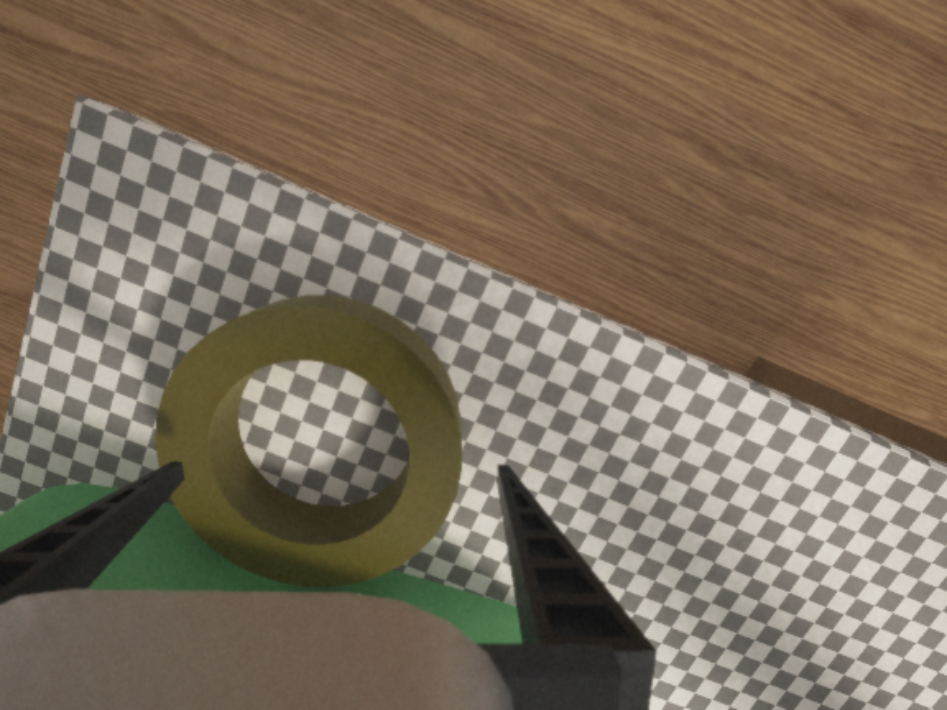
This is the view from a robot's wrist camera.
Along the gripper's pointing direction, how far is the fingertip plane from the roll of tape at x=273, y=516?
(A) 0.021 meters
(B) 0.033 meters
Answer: A
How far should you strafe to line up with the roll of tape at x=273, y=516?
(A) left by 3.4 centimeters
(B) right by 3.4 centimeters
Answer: A
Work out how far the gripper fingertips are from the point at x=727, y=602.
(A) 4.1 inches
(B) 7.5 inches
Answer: B
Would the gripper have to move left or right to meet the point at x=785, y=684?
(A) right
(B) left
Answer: A
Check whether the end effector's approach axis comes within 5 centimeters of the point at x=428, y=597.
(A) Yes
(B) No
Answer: B
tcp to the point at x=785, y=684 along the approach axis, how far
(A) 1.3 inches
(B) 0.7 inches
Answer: A
